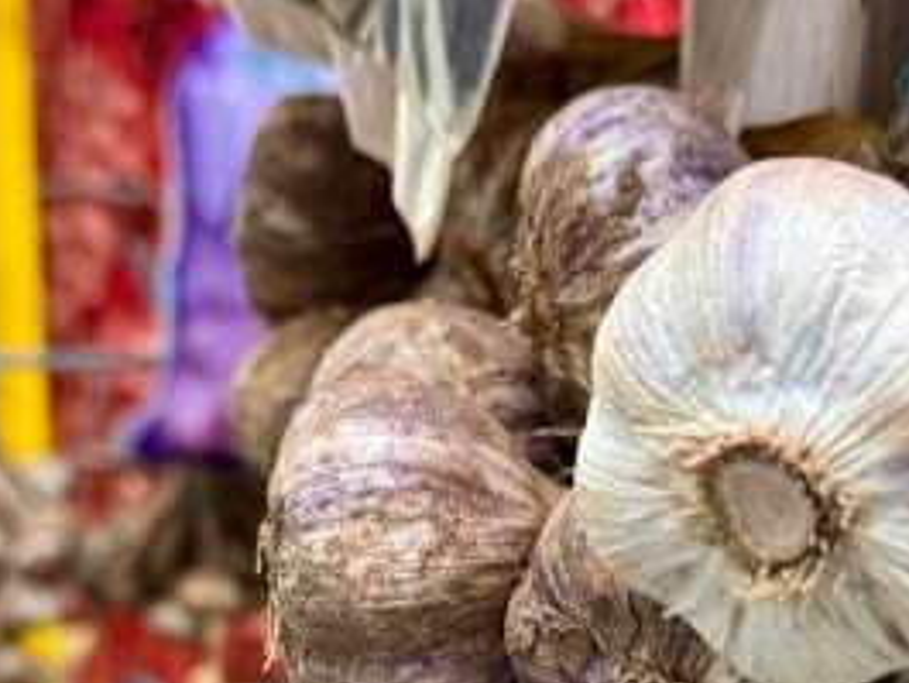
The purple plastic bag at [204, 238] is how far from the camera?
A. 467.4cm
B. 114.0cm
C. 946.3cm
D. 230.9cm
Answer: B. 114.0cm
